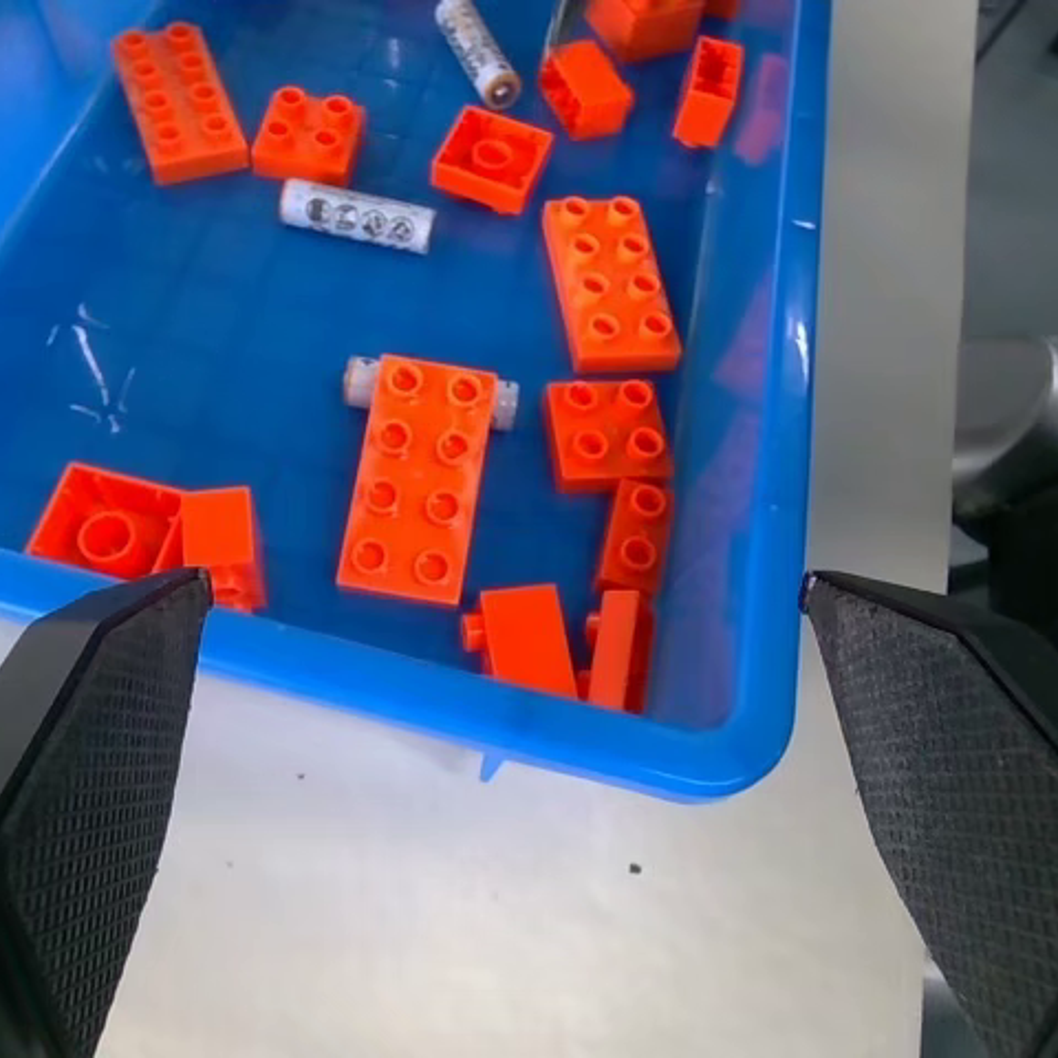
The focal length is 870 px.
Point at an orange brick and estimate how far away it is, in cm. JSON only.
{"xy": [616, 309], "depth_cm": 24.4}
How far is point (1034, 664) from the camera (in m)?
0.070
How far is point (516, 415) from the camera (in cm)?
23.8
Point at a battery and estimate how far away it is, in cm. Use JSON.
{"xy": [351, 214], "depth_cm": 25.1}
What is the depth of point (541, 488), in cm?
23.0
